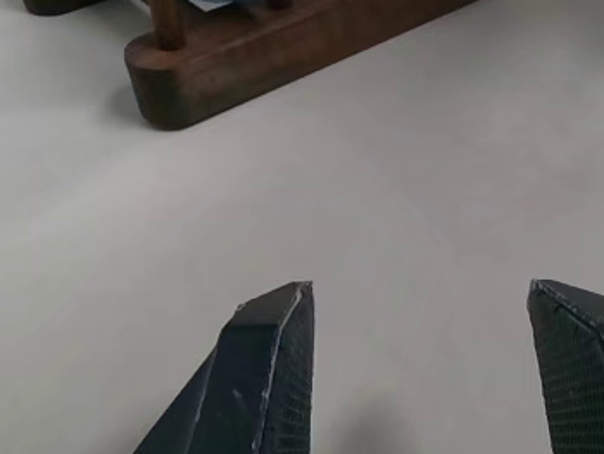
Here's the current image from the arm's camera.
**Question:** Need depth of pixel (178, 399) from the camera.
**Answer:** 7.4 centimetres

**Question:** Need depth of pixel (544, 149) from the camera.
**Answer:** 19.4 centimetres

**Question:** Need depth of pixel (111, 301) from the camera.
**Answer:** 16.3 centimetres

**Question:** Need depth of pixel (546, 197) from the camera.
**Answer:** 17.9 centimetres

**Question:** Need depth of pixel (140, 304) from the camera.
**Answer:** 16.2 centimetres

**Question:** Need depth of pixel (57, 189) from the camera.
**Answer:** 20.0 centimetres

